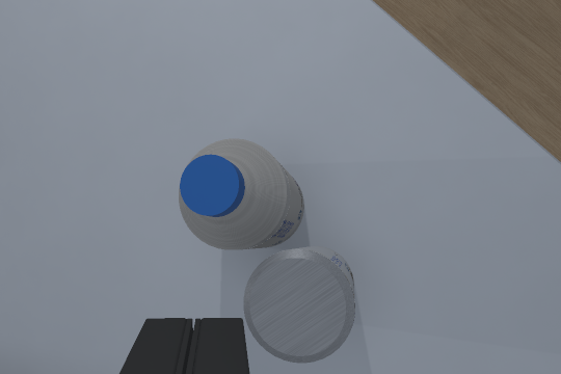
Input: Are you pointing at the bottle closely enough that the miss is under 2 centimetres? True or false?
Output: true
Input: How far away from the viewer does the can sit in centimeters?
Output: 21.7 centimetres
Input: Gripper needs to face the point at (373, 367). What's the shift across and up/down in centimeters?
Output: 10.5 centimetres to the right, 14.6 centimetres down
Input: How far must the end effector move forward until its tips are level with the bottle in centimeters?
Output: 13.0 centimetres
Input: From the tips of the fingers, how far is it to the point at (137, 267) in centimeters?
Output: 29.3 centimetres
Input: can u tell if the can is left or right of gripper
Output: right
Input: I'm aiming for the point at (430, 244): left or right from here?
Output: right
